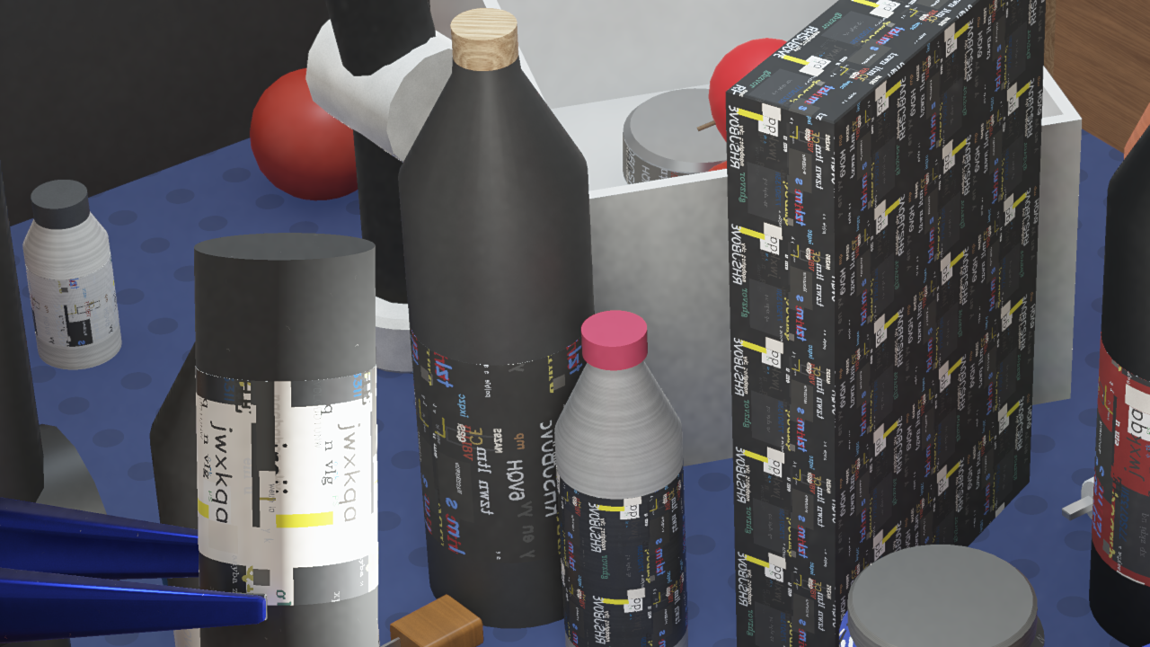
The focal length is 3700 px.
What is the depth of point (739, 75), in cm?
196.5
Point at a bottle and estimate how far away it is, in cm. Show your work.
Position in the image: (621, 496)
Edges: (557, 482), (683, 477)
Apparent size = √((683 − 557)² + (482 − 477)²) = 126 px
Real size ≈ 5.8 cm
Depth = focal length × real size ÷ apparent size = 3700 × 5.8 ÷ 126 = 170.3 cm
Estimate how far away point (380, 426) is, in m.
1.950
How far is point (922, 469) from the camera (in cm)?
176.6
